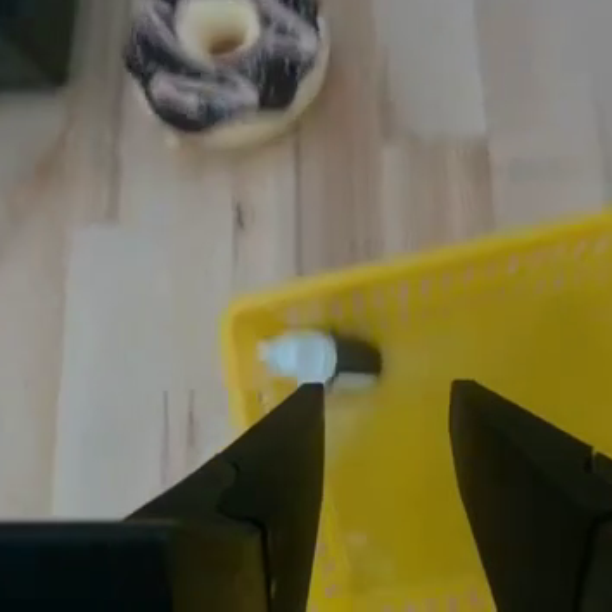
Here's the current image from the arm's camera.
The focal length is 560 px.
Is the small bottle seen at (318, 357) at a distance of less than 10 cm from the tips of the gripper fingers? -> Yes.
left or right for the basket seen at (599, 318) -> Right.
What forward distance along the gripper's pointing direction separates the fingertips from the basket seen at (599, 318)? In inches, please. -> 3.8 in.
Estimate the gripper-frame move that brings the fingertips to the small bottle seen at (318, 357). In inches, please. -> 0.7 in to the left; 0.9 in down; 2.8 in forward.
